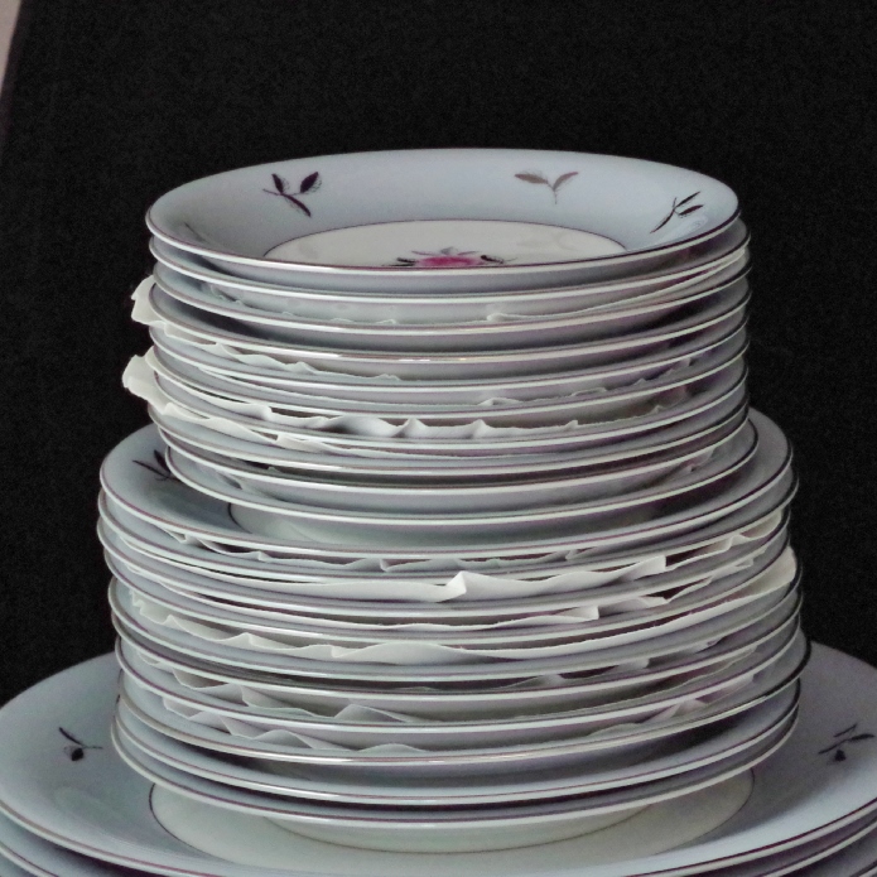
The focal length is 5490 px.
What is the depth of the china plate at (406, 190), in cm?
151.7
